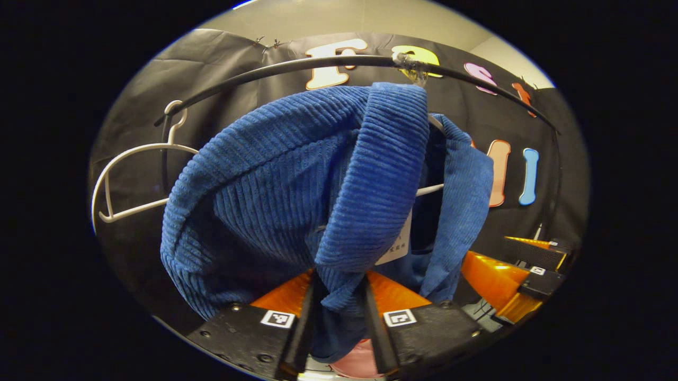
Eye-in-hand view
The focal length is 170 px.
the surface at x=415, y=162 distance from lens: 3.0 inches
the surface at x=375, y=300 / the surface at x=271, y=302 distance: 2.4 inches
measured depth of the surface at x=304, y=124: 2.8 inches
far object the surface at x=449, y=158 vs the surface at x=271, y=302: the surface at x=449, y=158
camera depth of the surface at x=399, y=165: 2.9 inches
the surface at x=375, y=300 camera distance: 3.0 inches
camera range to the surface at x=290, y=299: 3.1 inches
